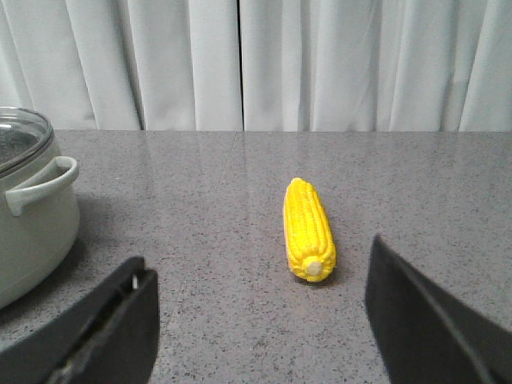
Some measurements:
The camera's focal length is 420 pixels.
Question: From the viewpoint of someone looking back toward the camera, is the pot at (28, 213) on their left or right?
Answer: right

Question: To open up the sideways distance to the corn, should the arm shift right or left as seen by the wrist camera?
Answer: left

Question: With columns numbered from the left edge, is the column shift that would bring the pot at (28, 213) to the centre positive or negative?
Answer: positive

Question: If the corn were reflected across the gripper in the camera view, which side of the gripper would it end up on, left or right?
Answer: left

